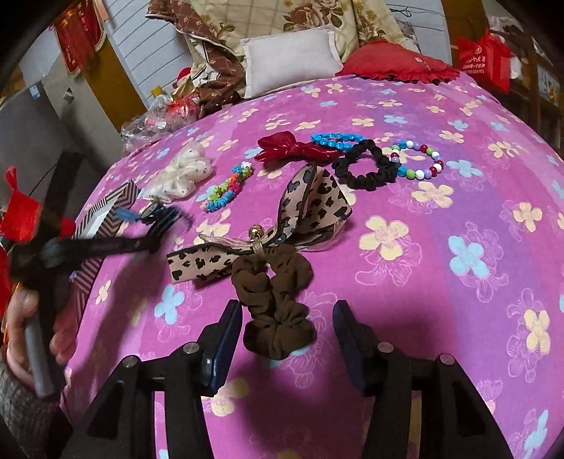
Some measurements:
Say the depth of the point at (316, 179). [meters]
0.133 m
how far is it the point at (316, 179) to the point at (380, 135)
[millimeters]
185 mm
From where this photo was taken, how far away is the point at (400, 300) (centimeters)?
12.1 cm
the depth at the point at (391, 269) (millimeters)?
136 mm
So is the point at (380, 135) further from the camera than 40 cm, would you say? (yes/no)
No
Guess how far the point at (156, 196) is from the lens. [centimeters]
27.7 cm
